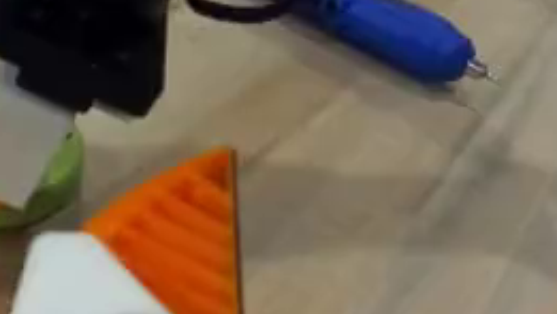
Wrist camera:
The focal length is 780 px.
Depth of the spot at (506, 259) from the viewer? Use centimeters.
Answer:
About 44.5 cm.
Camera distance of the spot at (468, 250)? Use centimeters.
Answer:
Estimated at 44.1 cm.
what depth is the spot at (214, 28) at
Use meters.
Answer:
The depth is 0.558 m.
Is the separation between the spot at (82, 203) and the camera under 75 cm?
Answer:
Yep
